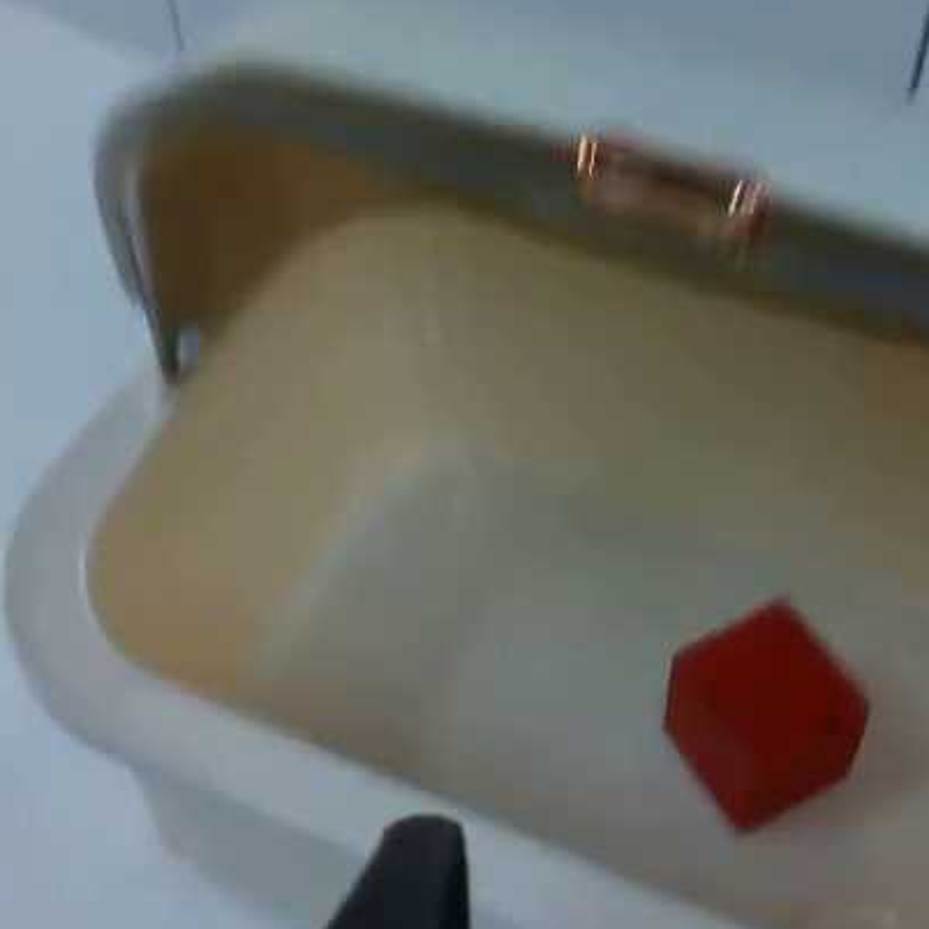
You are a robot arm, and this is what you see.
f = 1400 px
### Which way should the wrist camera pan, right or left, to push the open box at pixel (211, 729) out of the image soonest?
right

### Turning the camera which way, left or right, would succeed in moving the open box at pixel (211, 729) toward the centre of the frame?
left

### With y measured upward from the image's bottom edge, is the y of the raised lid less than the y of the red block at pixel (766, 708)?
no

